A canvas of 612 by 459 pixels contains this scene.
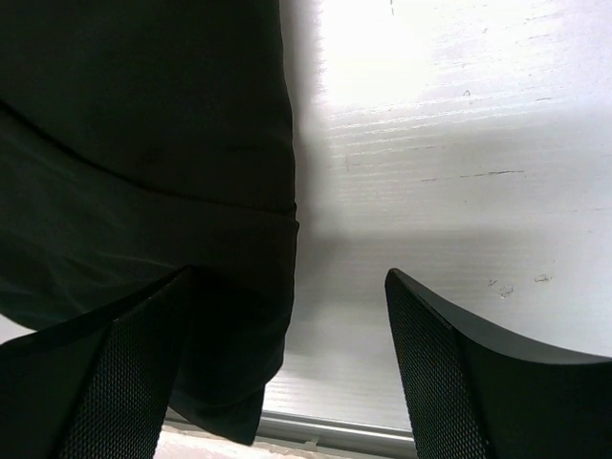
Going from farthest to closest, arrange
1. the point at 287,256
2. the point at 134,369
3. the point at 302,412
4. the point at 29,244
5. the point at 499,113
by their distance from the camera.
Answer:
the point at 302,412 → the point at 29,244 → the point at 287,256 → the point at 499,113 → the point at 134,369

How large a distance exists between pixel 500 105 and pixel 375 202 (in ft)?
0.196

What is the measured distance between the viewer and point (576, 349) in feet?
0.548

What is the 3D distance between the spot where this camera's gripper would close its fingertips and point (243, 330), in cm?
3.3

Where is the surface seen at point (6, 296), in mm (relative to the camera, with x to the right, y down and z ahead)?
(-170, 35, 210)

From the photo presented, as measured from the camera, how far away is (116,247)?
0.162 metres

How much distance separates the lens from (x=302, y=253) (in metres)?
0.188

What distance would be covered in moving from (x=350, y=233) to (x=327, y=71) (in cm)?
7.1

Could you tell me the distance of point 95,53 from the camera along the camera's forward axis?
0.137 m

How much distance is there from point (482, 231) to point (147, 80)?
145 millimetres

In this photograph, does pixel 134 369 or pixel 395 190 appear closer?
pixel 134 369

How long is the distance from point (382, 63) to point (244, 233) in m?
0.084

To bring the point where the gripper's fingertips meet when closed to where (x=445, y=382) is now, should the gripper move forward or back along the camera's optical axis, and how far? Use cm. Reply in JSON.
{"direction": "back", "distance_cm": 6.0}

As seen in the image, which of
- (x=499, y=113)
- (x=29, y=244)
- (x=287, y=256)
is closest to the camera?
(x=499, y=113)

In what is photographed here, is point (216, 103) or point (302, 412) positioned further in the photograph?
point (302, 412)

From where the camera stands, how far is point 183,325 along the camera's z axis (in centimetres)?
13.6

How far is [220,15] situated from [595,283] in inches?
6.99

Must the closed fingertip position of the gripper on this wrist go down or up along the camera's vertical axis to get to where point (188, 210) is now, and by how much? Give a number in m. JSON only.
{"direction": "up", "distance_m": 0.026}

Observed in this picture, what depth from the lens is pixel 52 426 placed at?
67mm

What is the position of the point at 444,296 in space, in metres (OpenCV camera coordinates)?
(0.065, 0.029, 0.175)

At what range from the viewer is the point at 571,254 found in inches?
5.89

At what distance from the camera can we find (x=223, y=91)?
5.31 inches

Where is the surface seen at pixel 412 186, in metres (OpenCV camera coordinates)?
(0.045, -0.020, 0.157)

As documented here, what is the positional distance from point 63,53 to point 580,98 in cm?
18.7

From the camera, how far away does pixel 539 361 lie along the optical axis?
0.061 m

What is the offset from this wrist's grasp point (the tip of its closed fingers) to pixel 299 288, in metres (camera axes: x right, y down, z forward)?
(0.003, 0.011, 0.049)

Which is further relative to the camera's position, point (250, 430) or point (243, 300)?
point (250, 430)
